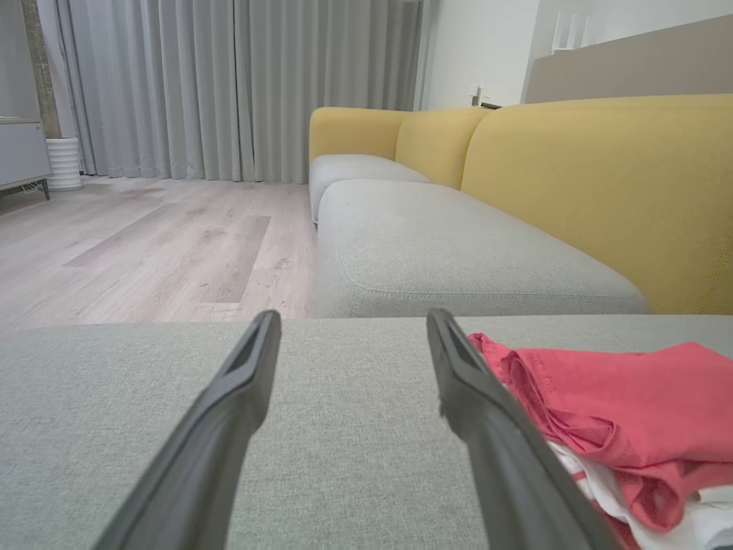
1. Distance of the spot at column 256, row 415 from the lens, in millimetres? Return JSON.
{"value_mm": 77}
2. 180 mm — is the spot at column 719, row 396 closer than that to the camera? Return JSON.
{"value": false}
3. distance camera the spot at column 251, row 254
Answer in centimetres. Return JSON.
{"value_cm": 163.6}
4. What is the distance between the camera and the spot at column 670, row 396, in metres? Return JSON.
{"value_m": 0.230}
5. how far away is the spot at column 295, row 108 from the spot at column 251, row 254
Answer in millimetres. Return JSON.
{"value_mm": 2206}
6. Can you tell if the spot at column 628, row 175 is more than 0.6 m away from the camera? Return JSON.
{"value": true}
